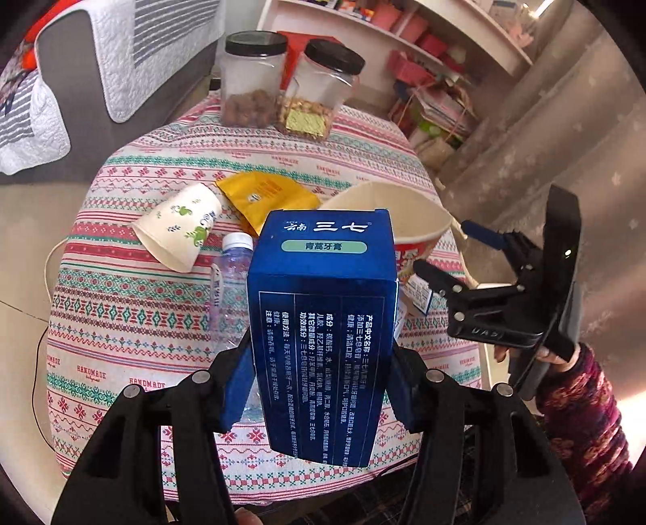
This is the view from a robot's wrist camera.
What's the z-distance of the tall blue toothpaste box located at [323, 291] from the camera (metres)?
0.086 metres
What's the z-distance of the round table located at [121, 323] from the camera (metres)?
0.191 metres
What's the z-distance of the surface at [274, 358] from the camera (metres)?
0.095 metres
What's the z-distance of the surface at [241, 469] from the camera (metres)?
0.177 metres
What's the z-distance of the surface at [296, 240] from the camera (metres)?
0.098 metres
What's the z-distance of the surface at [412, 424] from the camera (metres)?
0.061 metres
